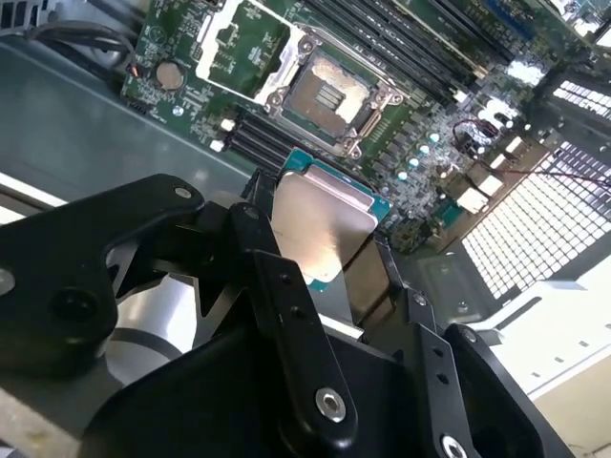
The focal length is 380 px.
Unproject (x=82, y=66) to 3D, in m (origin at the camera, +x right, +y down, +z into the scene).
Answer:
(-0.178, -0.130, 0.300)

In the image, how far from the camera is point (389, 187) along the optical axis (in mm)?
345

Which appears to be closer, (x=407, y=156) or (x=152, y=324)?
(x=407, y=156)

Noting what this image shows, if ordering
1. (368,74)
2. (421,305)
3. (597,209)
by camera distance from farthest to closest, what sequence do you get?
(368,74), (597,209), (421,305)

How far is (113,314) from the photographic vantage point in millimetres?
62

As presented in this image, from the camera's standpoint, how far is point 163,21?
0.270m

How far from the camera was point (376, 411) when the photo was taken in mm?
74

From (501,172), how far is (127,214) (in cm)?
31.9

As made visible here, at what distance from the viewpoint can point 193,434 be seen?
0.056 metres

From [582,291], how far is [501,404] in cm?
17.0

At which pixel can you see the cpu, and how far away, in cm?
(319, 224), 14.4 cm

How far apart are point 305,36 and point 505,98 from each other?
0.168 metres

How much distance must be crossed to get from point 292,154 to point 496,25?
23.4 cm

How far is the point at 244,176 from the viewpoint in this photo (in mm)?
329

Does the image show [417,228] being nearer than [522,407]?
No

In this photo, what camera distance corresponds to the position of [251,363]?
0.234ft

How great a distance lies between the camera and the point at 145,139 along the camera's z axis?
0.933 ft

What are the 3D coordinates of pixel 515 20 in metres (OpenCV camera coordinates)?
(0.146, -0.145, 0.260)
